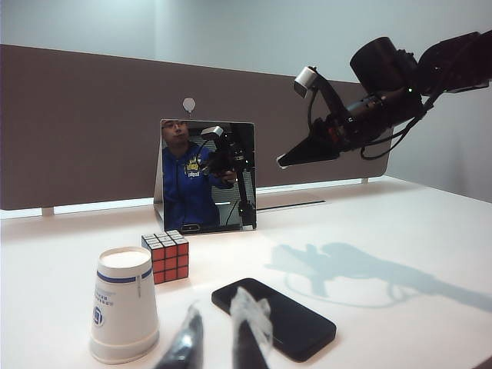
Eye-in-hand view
### Homework: given the wrist camera view, must the robot's hand move up or down to point directly at the black phone at (303, 332)?
To aim directly at the black phone at (303, 332), the end effector must shift, in its own camera frame, down.

### How far is it from the fingertips to the colour cube at (167, 246)? Answer in cm. A rough figure will do.
The Euclidean distance from the gripper fingertips to the colour cube at (167, 246) is 43 cm.

### Where does the cup at (125, 323) sit, left or right, with respect to the gripper?
The lateral correction needed for the cup at (125, 323) is to the left.

### Operator check: the black phone at (303, 332) left or right of TCP?
To line up with the black phone at (303, 332), the gripper must shift right.

### Robot self-check: advance 30 cm in gripper direction; still short of the cup at (125, 323)? (yes/no)
no

